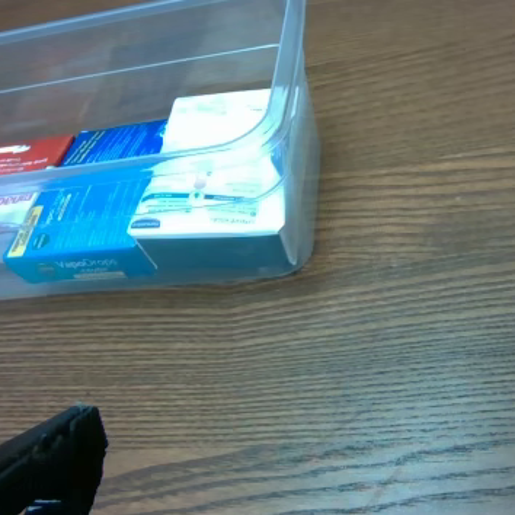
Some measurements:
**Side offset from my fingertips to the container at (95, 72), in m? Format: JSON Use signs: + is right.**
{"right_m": -0.144}

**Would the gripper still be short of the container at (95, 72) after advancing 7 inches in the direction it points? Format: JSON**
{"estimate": true}

